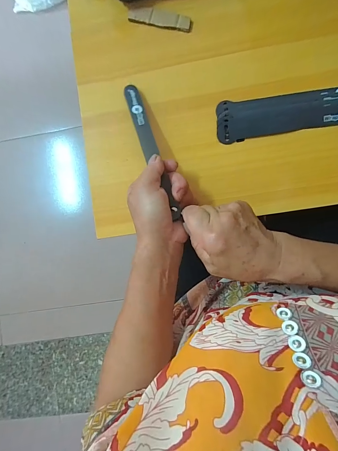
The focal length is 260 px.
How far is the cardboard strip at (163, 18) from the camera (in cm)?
34.9
